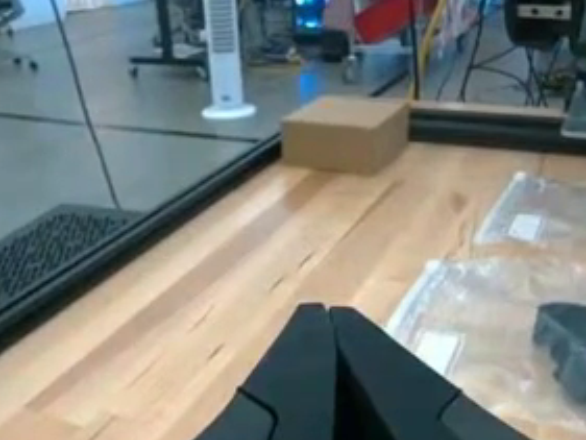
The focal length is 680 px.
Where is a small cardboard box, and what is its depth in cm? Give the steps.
Location: (343, 134)
Edges: (282, 130), (406, 139)
Apparent size = sqrt((406 - 282)^2 + (139 - 130)^2) = 124 px
Actual size: about 13.6 cm
Distance = focal length * actual size / apparent size = 680 * 13.6 / 124 = 74.6 cm
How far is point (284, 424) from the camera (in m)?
0.067
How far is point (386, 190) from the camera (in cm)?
64.6
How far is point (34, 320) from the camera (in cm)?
45.6
